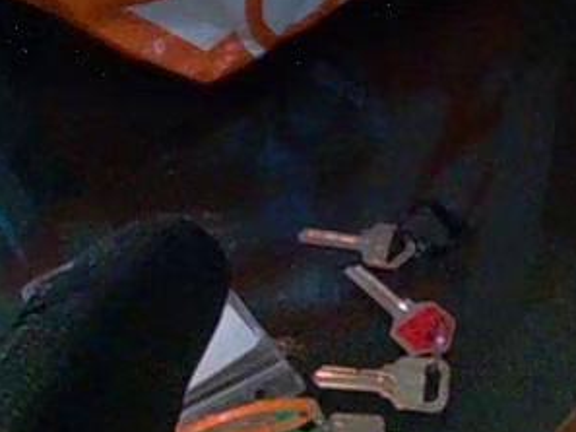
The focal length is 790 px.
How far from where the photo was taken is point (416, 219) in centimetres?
31.1

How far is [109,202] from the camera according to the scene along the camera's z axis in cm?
35.6

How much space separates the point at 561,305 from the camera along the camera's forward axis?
29.2 cm

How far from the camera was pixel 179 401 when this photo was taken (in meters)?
0.091

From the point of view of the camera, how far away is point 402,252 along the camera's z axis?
310mm

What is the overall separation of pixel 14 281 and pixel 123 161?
0.231 ft

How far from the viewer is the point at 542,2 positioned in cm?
40.4

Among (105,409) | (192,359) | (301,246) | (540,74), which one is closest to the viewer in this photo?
(105,409)

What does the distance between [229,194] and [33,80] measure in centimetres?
13.4

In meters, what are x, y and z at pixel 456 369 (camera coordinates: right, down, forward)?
(0.061, 0.056, 0.281)

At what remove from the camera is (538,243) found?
31.0cm

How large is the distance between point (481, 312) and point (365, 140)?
4.04 inches

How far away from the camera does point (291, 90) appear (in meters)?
0.384

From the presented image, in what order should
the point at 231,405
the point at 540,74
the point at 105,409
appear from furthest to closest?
the point at 540,74
the point at 231,405
the point at 105,409

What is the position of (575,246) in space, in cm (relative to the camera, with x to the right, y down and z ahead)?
(11.5, 1.3, 30.7)

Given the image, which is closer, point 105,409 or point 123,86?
point 105,409

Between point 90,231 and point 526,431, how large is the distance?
0.642 feet

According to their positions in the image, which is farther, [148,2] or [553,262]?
[148,2]

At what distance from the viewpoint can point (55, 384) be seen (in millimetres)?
67

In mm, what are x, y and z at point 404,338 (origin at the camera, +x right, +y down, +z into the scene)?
(42, 45, 283)

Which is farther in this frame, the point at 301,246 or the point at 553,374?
the point at 301,246

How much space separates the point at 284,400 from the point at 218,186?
121 mm
